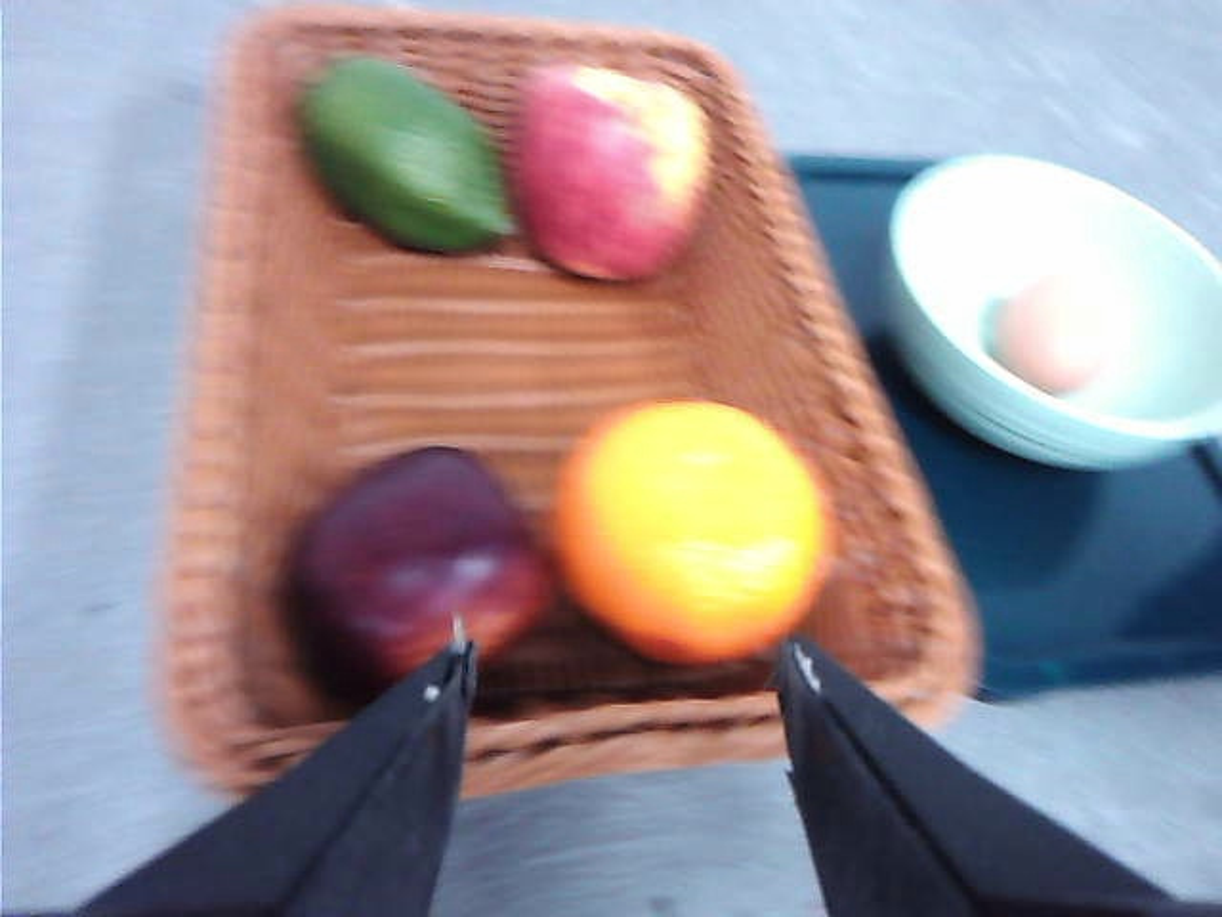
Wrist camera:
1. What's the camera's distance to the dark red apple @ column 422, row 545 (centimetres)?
About 20.7 cm from the camera.
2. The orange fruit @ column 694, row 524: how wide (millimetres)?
I'd put it at 75 mm.
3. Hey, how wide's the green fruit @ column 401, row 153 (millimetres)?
Best guess: 56 mm.
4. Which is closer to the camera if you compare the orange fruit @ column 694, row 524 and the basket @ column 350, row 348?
The orange fruit is nearer.
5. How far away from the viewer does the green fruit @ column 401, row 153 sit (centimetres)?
The camera is 30.4 cm from the green fruit @ column 401, row 153.
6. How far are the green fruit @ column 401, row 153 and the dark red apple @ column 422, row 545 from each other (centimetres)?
The distance is about 16.2 cm.
